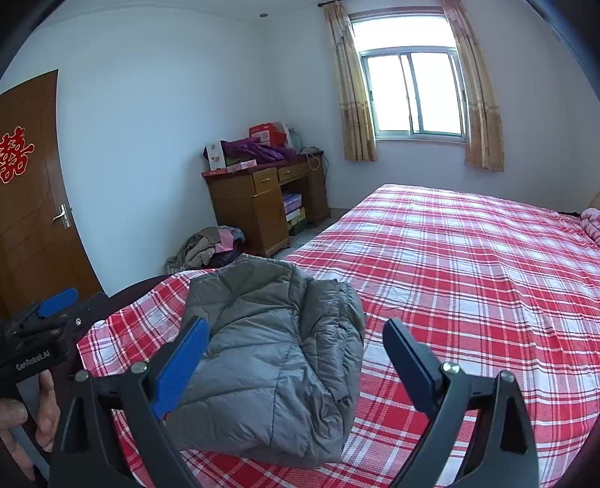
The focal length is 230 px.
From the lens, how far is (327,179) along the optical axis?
2.523 metres

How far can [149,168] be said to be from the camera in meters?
1.367

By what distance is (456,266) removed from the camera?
0.506m

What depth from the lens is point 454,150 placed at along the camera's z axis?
154.6 centimetres

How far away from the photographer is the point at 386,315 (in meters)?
0.416

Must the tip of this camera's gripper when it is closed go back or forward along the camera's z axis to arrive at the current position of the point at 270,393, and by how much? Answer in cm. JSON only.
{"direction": "forward", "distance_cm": 9.7}

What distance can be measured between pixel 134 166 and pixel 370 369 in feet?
5.846

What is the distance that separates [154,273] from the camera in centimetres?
154.7

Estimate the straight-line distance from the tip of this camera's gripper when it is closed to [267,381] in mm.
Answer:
157

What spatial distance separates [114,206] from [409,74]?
2.744 m

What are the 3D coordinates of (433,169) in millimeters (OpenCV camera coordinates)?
(1307, -818, 1758)

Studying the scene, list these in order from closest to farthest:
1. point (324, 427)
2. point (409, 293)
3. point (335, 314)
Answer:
1. point (324, 427)
2. point (335, 314)
3. point (409, 293)

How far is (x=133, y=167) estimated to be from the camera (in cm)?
126.3

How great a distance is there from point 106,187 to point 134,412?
1707 mm

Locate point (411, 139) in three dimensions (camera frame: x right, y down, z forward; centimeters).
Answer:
(111.0, -111.3, 176.7)

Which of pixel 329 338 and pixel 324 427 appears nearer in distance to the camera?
pixel 324 427

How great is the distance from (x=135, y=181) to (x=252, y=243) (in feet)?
3.500

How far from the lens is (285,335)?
31.0 cm

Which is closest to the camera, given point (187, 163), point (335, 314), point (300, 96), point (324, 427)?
point (324, 427)

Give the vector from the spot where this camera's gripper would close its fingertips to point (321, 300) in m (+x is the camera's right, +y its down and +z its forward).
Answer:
(0.041, 0.032, 0.225)

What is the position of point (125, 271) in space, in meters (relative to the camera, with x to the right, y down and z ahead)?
(-1.224, 0.108, 1.347)

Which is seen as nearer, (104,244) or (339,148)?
(104,244)

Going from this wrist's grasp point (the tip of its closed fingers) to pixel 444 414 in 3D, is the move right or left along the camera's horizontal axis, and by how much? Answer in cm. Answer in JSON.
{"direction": "right", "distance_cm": 5.2}

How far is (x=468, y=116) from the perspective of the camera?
4.277 feet

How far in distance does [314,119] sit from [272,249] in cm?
161.9

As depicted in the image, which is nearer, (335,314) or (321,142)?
(335,314)

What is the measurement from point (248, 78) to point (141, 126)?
4.237ft
